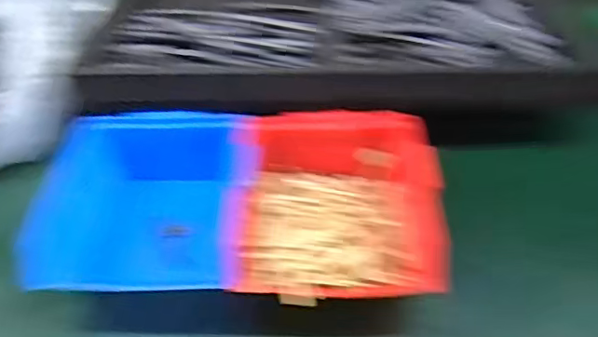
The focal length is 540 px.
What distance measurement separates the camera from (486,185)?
86.0cm

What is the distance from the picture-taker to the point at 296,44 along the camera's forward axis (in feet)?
1.53

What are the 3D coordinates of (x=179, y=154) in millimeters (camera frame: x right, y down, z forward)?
(-87, -10, 387)

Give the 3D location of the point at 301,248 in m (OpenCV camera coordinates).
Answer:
(0.001, 0.051, 0.348)

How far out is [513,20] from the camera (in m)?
0.50

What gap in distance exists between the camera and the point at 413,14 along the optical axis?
1.659 feet

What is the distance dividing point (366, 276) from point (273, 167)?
12.6cm

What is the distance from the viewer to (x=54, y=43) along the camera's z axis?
446mm

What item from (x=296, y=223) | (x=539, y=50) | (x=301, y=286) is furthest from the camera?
(x=539, y=50)

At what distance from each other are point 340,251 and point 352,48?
0.19 meters

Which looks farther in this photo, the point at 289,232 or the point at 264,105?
the point at 264,105

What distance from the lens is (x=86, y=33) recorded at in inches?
18.41

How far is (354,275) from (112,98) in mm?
246

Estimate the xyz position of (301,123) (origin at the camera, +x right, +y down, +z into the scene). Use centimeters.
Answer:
(0.2, -3.3, 39.2)

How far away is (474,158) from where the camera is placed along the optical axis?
2.921 ft

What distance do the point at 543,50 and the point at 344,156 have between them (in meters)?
0.20

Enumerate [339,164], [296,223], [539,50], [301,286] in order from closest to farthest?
[301,286] → [296,223] → [339,164] → [539,50]

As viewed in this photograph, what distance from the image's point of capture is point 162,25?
49.3 centimetres

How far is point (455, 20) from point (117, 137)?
317 millimetres

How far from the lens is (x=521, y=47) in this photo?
1.491ft

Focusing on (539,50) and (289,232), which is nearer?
(289,232)

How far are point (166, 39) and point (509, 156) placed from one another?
0.60 m
